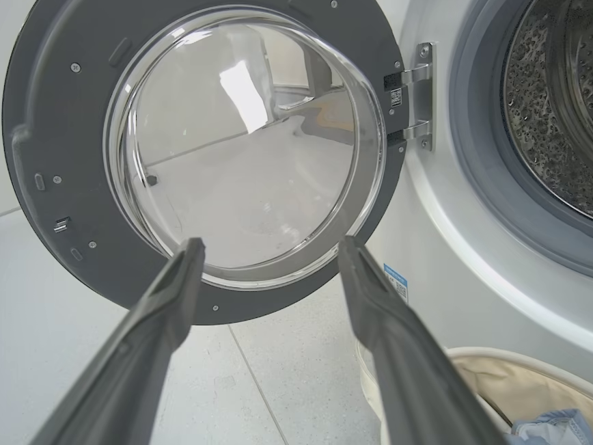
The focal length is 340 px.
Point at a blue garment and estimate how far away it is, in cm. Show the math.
Location: (560, 426)
Edge pixels: (512, 426), (589, 426)
Size in pixels = 589 - 512 = 77 px
True size ≈ 7.1 cm
Distance = focal length * true size / size in pixels = 340 * 7.1 / 77 = 31.4 cm
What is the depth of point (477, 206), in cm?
43.7
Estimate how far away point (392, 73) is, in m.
0.410
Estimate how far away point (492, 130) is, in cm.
42.0
